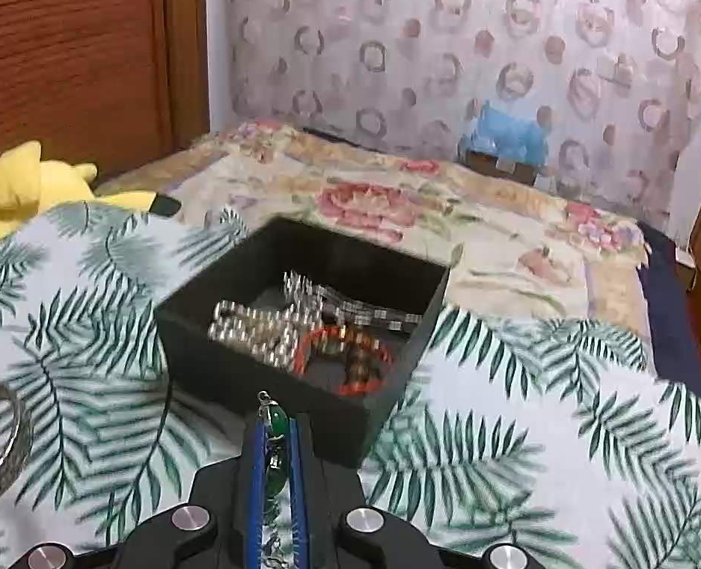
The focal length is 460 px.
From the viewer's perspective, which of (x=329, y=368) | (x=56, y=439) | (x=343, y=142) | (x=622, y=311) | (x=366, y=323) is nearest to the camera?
(x=56, y=439)

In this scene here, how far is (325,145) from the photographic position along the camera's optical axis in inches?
57.40

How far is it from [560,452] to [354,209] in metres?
0.94

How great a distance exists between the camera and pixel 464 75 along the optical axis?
1.85 metres

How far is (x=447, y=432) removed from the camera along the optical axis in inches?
9.96

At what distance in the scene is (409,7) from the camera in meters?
1.76

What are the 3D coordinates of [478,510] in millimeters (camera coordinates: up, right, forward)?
(-114, 70, 213)

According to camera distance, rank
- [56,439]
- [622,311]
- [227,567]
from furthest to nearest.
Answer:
[622,311] > [56,439] > [227,567]

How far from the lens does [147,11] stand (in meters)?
1.08

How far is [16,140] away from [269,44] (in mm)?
1532

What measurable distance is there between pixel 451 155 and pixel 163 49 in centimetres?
134.2

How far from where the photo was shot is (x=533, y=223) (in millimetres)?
1178

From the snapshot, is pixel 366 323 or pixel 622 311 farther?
pixel 622 311

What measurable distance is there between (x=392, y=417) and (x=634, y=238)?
1.24m

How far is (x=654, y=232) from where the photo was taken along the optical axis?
1.20 metres

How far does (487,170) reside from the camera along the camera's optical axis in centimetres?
176.0

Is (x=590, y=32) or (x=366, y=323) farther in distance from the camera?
(x=590, y=32)

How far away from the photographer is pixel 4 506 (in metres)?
0.17

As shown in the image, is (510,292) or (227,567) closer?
(227,567)

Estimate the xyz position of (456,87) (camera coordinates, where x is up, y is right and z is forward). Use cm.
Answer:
(87.5, 49.6, 189.2)

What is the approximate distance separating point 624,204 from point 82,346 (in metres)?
2.12

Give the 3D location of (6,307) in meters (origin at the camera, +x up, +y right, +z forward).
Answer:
(-0.015, -0.277, 0.299)

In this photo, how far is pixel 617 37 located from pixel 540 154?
2.166 feet
